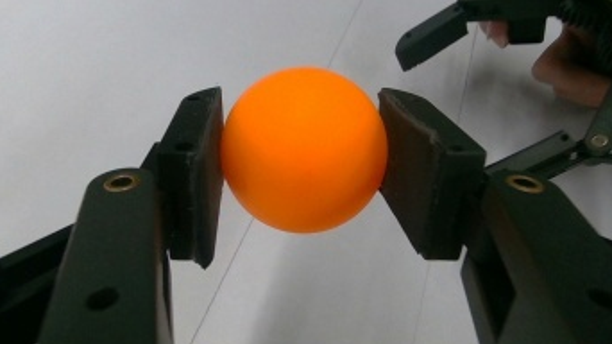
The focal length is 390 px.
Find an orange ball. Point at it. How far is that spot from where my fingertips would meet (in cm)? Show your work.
Where the fingertips would meet: pixel (292, 137), depth ≈ 10.8 cm
Orange ball: pixel (303, 144), depth ≈ 7.8 cm
Forward = object depth − fingertip depth = 7.8 − 10.8 = -3.0 cm
Right of the fingertips ≈ 0.1 cm
Down from the fingertips ≈ 0.3 cm
Straight-line distance = √(forward² + right² + down²) = √((-3.0)² + 0.1² + 0.3²) = 3.0 cm
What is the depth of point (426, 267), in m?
0.200
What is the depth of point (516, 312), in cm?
6.0
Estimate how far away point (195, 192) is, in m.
0.079
